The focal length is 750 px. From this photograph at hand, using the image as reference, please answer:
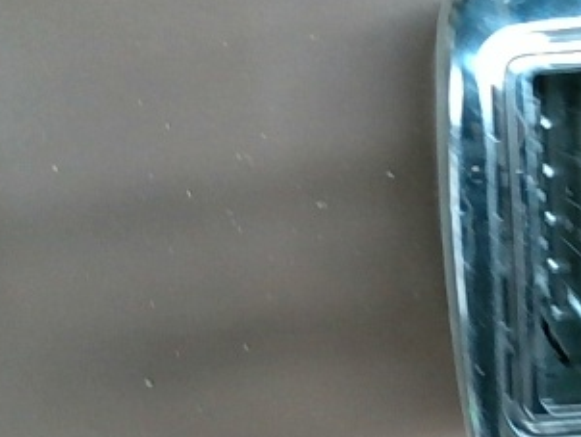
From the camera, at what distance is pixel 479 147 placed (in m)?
0.282

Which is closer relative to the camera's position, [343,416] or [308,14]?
[308,14]

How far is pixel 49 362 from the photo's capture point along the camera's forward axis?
0.530 metres

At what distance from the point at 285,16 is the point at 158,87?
3.63 inches

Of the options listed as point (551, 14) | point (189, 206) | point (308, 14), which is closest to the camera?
point (551, 14)

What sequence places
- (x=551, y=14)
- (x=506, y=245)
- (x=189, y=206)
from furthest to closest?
(x=189, y=206) > (x=506, y=245) > (x=551, y=14)

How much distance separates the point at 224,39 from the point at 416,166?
0.143m

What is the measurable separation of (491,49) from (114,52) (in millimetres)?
284

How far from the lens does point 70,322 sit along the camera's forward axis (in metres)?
0.522

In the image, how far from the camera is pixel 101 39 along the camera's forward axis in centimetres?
48.6

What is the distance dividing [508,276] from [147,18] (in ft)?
0.973

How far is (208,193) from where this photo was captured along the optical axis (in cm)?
49.0

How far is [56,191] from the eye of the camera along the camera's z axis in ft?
1.665

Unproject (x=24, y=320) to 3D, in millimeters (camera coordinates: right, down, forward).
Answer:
(-180, 70, 527)

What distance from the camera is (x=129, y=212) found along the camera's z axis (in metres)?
0.501

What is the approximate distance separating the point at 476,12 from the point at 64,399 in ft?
1.308

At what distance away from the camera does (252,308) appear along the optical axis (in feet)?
1.634

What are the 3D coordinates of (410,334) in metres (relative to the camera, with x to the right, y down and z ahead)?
(0.080, 0.076, 0.484)

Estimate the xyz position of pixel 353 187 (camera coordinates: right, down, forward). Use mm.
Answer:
(40, -19, 474)

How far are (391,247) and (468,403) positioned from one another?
0.180m

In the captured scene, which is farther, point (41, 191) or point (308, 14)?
point (41, 191)

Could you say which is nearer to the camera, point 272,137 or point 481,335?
point 481,335

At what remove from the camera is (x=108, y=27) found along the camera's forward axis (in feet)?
1.587
